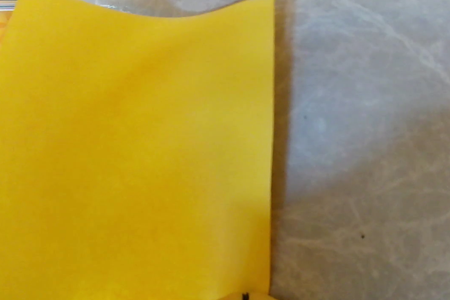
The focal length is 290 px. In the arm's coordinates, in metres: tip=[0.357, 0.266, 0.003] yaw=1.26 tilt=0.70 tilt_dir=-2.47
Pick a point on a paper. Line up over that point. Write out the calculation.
Paper: pixel (127, 140)
Where the gripper would land: (249, 293)
Error right in the picture ≈ -0.037 m
Error up in the picture ≈ 0.054 m
Picture right, in the arm's axes = (cos(yaw), sin(yaw)) = (cos(1.26), sin(1.26)) = (0.306, 0.952)
Picture up, in the arm's axes = (-sin(yaw), cos(yaw)) = (-0.952, 0.306)
Move = error right · picture right + error up · picture up = -0.037 · (0.306, 0.952) + 0.054 · (-0.952, 0.306) = (-0.063, -0.019) m
Goal = tip + move = (0.357, 0.266) + (-0.063, -0.019) = (0.294, 0.247) m
Length of the move = √((-0.063)² + (-0.019)²) = 0.066 m
Lined up before moving (within 0.02 m)? 0.066 ≥ 0.02, so no
